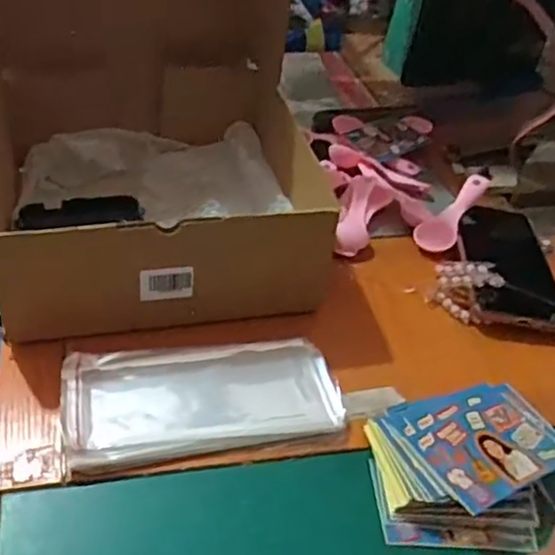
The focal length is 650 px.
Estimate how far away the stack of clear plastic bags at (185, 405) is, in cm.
46.7
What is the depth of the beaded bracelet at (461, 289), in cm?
55.2
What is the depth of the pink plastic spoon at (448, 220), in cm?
62.4
